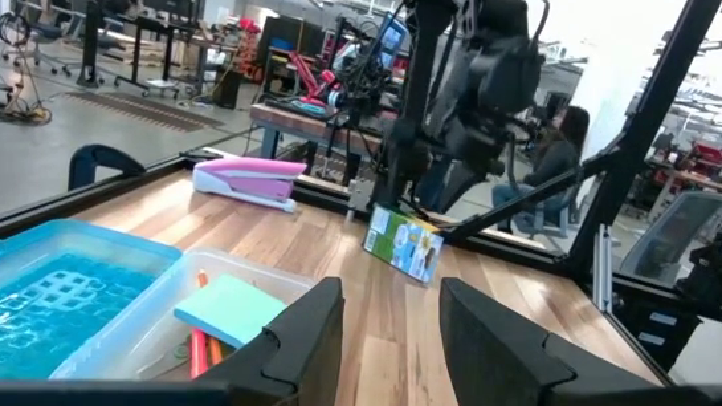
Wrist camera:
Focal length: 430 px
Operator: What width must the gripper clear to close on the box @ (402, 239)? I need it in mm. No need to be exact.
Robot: 70
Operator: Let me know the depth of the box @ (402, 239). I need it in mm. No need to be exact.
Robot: 591
